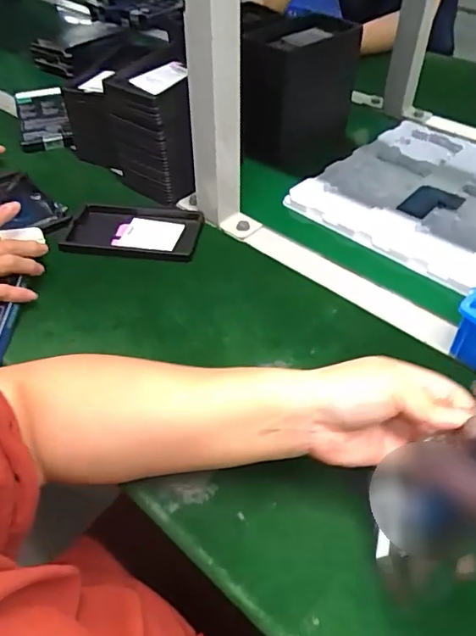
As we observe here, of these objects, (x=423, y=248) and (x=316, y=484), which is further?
(x=423, y=248)

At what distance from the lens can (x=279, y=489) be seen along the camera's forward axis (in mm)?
388

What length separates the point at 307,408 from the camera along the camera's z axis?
32.1 centimetres

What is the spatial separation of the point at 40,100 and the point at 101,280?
1.611ft

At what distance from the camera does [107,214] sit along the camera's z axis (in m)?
0.648

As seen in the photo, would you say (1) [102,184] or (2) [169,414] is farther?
(1) [102,184]

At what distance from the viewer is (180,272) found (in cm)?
57.6

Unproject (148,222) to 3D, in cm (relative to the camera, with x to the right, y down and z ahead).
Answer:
(-11.5, -12.3, 64.4)

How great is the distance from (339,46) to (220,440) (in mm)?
622

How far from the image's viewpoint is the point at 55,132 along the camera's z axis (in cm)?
80.2

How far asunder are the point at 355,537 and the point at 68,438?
0.212m

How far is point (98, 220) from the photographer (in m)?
0.641

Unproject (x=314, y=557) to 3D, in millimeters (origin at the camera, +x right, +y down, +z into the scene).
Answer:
(53, 166, 348)

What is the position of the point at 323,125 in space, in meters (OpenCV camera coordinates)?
(0.134, -0.303, 0.790)

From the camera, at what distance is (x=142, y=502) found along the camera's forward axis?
1.247ft

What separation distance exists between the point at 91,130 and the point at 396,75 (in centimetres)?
52.2

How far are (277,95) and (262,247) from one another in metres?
0.285

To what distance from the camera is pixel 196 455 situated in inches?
13.48

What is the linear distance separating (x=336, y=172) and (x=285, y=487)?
48.7cm

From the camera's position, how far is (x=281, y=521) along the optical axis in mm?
368

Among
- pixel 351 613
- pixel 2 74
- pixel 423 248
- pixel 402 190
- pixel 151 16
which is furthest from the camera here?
pixel 2 74

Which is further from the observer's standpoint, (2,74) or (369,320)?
(2,74)

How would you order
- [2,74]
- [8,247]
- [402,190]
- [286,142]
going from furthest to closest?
[2,74]
[286,142]
[402,190]
[8,247]
